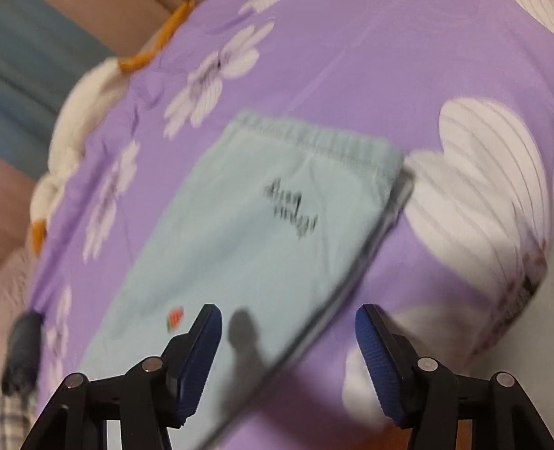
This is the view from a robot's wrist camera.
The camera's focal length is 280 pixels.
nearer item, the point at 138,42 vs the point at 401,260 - The point at 401,260
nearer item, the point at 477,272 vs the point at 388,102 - The point at 477,272
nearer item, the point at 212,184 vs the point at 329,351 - The point at 329,351
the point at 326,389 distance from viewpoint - 0.102 m
